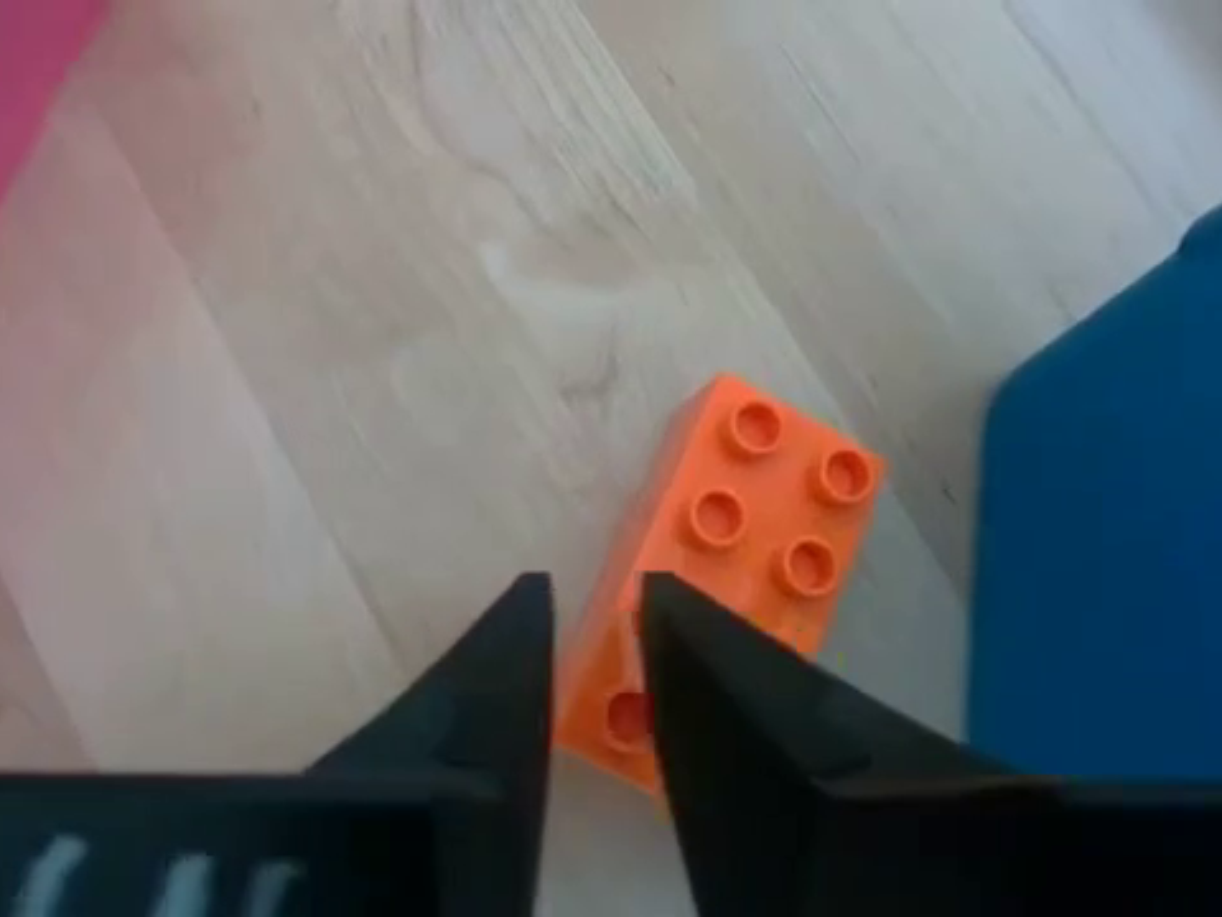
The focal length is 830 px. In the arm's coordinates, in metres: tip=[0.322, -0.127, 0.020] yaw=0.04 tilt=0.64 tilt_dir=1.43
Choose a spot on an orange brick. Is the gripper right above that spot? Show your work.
Orange brick: at (739, 584)
Going straight down, the gripper lands at: (576, 612)
Gap right in the picture ≈ 0.023 m
Gap up in the picture ≈ 0.004 m
Picture right, in the arm's axes = (cos(yaw), sin(yaw)) = (cos(0.04), sin(0.04)) = (0.999, 0.040)
Picture up, in the arm's axes = (-sin(yaw), cos(yaw)) = (-0.040, 0.999)
Move = gap right × picture right + gap up × picture up = 0.023 × (0.999, 0.040) + 0.004 × (-0.040, 0.999) = (0.023, 0.005) m
New position = tip + move = (0.322, -0.127) + (0.023, 0.005) = (0.345, -0.122) m
Length of the move = √(0.023² + 0.005²) = 0.024 m
Lined up (within 0.02 m)? 0.024 ≥ 0.02, so no
